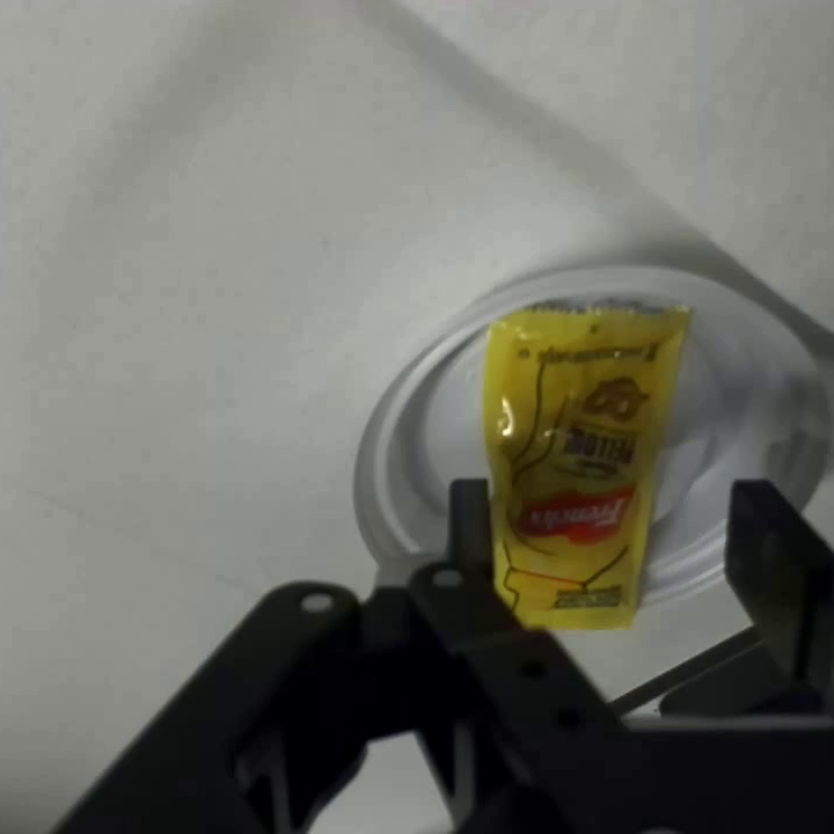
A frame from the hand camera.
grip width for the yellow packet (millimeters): 35
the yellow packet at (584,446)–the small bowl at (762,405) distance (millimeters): 41
